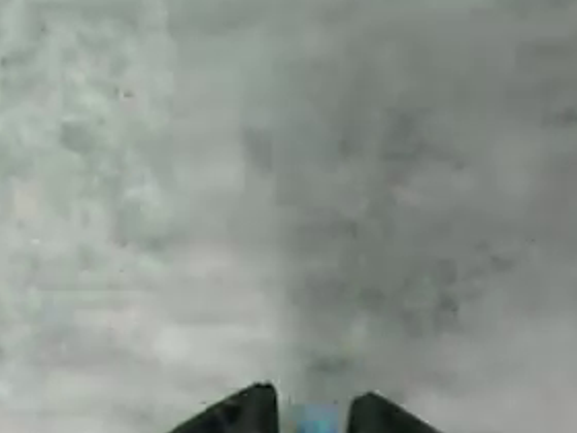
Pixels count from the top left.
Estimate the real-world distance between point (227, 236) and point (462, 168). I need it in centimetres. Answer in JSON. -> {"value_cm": 3.6}
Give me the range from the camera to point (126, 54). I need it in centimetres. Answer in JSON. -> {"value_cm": 13.4}
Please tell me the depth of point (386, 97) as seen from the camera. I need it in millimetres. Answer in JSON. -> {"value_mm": 130}
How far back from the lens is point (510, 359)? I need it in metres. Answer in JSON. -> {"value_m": 0.137}
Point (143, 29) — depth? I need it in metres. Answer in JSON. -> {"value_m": 0.133}
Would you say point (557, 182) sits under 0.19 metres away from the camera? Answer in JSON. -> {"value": true}
